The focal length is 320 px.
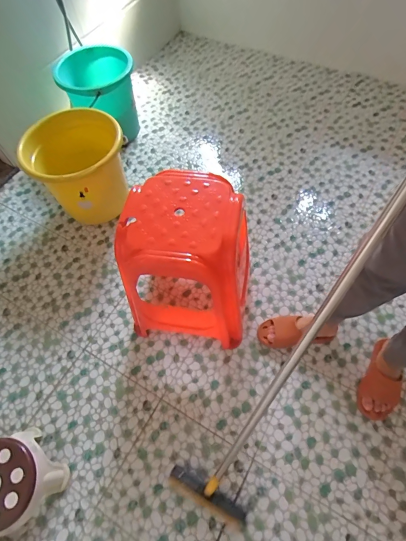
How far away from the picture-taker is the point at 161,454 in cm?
87.4

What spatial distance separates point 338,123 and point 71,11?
121.5cm

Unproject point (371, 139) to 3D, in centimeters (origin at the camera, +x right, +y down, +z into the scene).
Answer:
(76.2, -59.4, 143.9)

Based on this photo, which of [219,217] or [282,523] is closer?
[219,217]

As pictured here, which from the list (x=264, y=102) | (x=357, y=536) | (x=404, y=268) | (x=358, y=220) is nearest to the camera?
(x=404, y=268)

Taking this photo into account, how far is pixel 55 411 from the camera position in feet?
3.107

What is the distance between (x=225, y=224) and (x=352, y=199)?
0.812 meters

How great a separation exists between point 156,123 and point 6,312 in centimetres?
109.4

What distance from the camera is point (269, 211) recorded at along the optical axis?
126.5cm

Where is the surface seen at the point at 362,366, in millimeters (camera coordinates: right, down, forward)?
(479, 288, 955)

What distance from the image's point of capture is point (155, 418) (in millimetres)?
915

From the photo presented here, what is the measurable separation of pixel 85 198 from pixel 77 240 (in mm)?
200

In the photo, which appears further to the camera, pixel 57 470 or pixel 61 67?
pixel 61 67

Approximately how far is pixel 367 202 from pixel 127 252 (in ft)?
3.303

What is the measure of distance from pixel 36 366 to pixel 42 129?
79.4 cm

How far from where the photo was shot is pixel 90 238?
124.6 cm

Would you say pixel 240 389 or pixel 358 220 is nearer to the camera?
pixel 240 389

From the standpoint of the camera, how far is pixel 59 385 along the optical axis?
982 mm

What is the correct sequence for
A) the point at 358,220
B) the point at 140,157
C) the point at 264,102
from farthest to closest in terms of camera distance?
the point at 264,102, the point at 140,157, the point at 358,220

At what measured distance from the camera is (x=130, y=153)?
1.462 m

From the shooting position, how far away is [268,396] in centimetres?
56.8

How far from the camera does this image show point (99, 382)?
979mm

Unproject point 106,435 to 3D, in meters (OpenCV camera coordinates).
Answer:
(-0.274, 0.470, 0.905)
